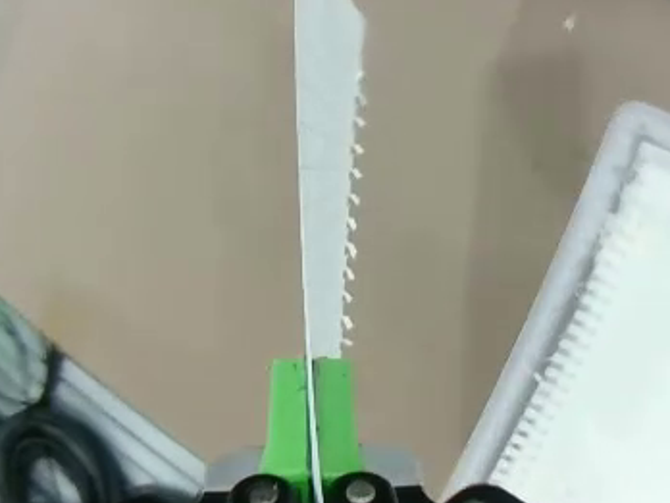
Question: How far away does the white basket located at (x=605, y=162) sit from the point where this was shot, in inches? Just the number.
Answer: 13.4

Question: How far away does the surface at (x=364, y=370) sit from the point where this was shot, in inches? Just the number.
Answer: 16.4

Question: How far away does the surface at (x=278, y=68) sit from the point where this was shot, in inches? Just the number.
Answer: 16.5

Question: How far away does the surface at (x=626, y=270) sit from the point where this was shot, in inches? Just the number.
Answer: 12.8

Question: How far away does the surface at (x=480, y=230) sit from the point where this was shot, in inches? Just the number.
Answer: 14.8

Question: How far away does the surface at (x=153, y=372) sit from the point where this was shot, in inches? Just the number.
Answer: 19.2

